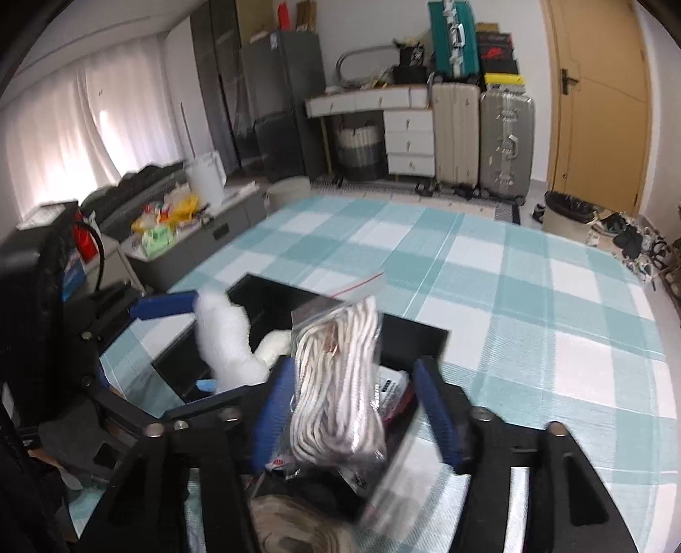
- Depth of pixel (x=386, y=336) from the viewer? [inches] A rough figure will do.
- 7in
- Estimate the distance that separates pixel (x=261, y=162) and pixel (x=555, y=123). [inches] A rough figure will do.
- 104in
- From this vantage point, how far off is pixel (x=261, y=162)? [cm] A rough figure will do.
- 248cm
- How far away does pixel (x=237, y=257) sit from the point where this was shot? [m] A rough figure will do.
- 0.42m
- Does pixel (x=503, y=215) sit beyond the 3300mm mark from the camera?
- No
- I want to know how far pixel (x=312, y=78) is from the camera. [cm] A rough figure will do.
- 188cm
